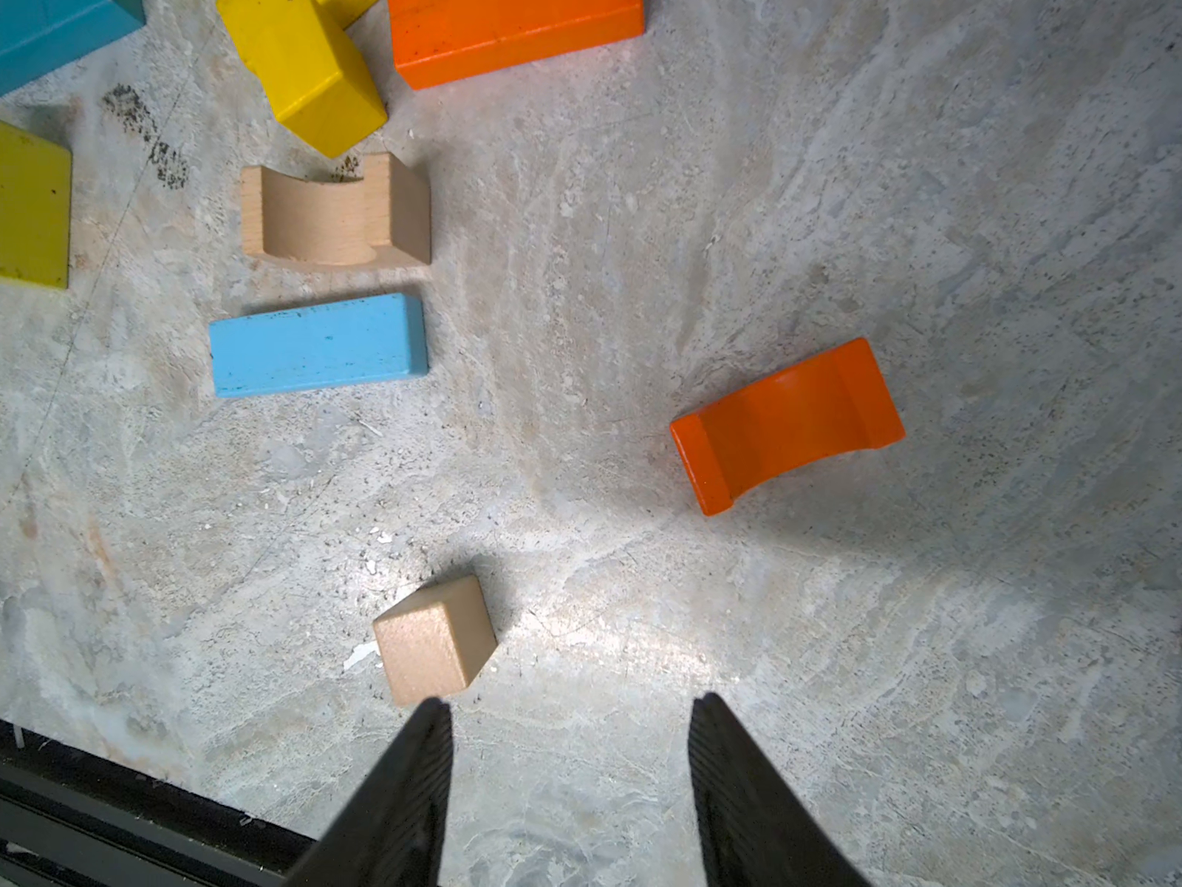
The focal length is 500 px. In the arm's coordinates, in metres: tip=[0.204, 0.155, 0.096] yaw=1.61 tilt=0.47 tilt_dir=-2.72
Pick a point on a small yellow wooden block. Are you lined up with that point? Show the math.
Small yellow wooden block: at (2, 174)
Spot straight below the gripper: (602, 577)
Gap right in the picture ≈ -0.243 m
Gap up in the picture ≈ 0.146 m
Picture right, in the arm's axes = (cos(yaw), sin(yaw)) = (cos(1.61), sin(1.61)) = (-0.039, 0.999)
Picture up, in the arm's axes = (-sin(yaw), cos(yaw)) = (-0.999, -0.039)
Move = gap right × picture right + gap up × picture up = -0.243 × (-0.039, 0.999) + 0.146 × (-0.999, -0.039) = (-0.136, -0.248) m
Goal = tip + move = (0.204, 0.155) + (-0.136, -0.248) = (0.068, -0.093) m
Distance to move = √((-0.136)² + (-0.248)²) = 0.283 m
Lined up (within 0.02 m)? 0.283 ≥ 0.02, so no
